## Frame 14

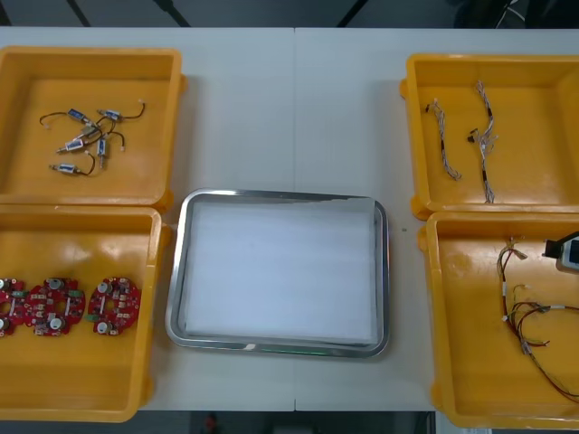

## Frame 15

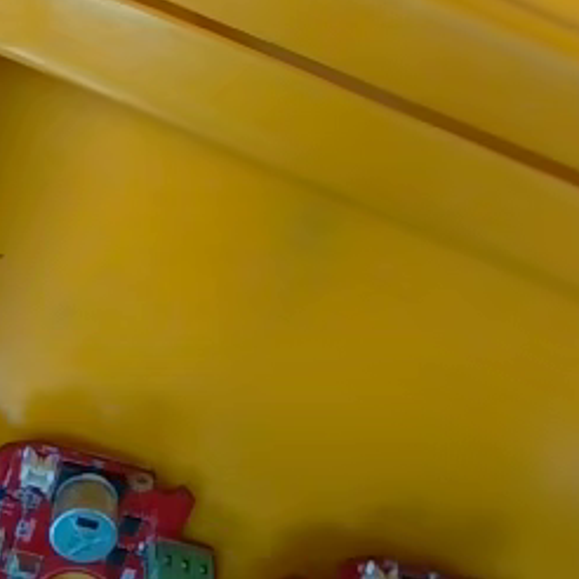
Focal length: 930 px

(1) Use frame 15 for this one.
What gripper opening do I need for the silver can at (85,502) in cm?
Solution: It measures about 1.5 centimeters.
